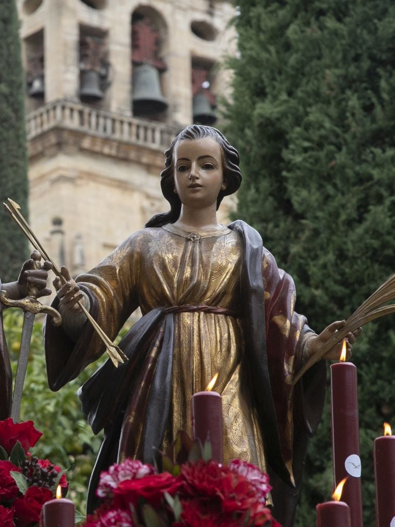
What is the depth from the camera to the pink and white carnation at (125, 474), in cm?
405.1
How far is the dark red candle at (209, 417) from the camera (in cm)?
418.0
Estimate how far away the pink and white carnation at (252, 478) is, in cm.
403.5
